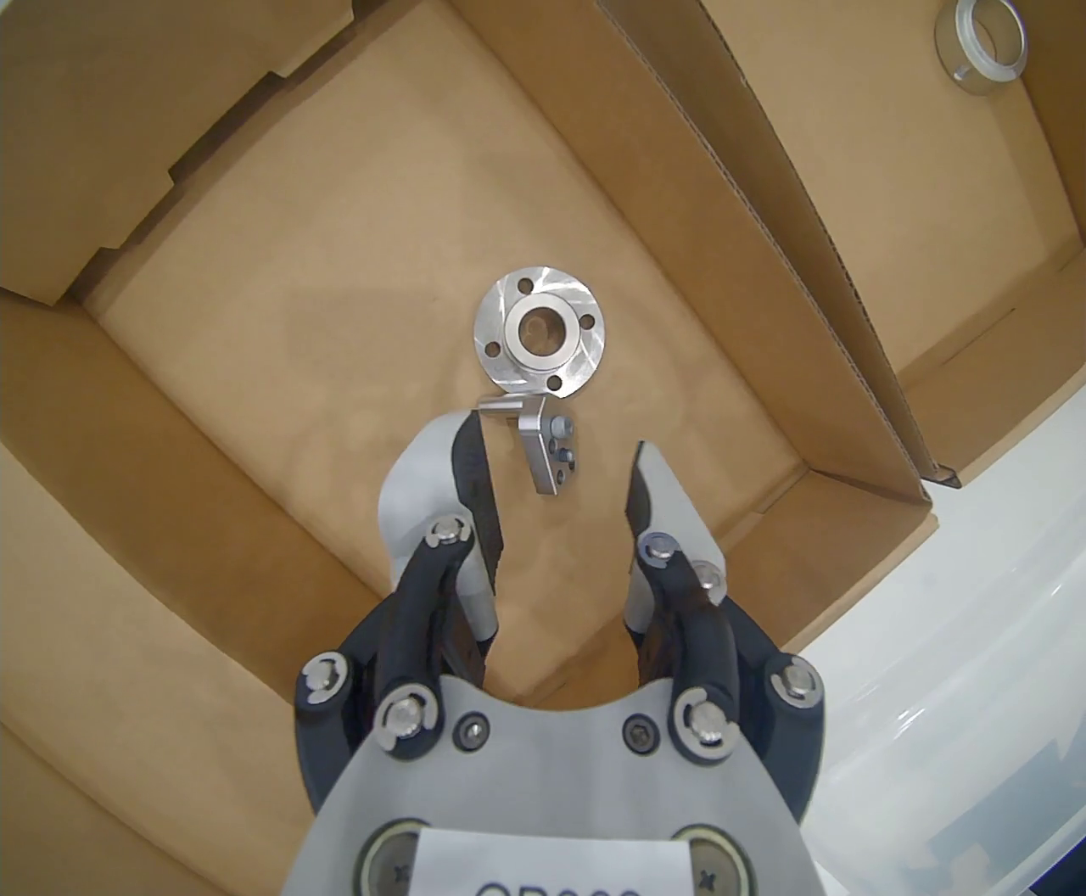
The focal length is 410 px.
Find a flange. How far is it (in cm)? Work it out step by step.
Pixel: (537, 322)
Endpoints: (474, 326), (604, 335)
Size in pixels = sqrt((604 - 474)^2 + (335 - 326)^2) = 130 px
True size ≈ 5.4 cm
Depth = focal length * true size / size in pixels = 410 * 5.4 / 130 = 17.0 cm
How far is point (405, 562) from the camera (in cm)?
9.6
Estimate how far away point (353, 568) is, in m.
0.184
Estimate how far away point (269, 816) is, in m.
0.165
